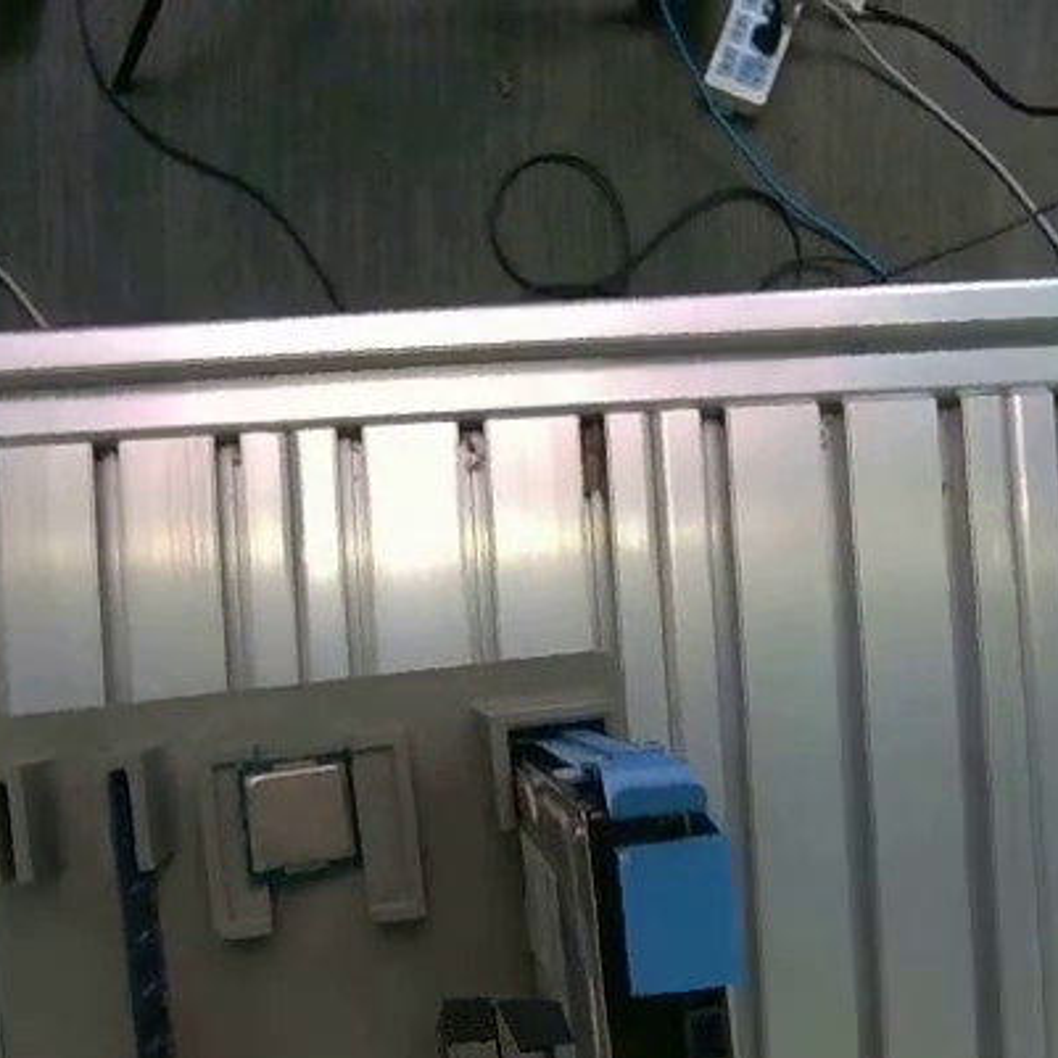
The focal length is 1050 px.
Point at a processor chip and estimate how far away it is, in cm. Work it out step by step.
Position in the image: (296, 816)
Edge pixels: (293, 763), (305, 871)
Apparent size = √((305 - 293)² + (871 - 763)²) = 109 px
Real size ≈ 3.3 cm
Distance from the camera = focal length · real size / apparent size = 1050 · 3.3 / 109 = 31.8 cm
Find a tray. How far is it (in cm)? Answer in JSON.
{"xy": [386, 990], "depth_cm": 32.9}
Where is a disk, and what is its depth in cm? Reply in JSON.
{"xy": [608, 874], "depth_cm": 18.5}
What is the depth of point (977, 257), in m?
1.21
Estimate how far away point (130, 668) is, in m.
0.34
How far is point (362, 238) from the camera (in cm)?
119.3
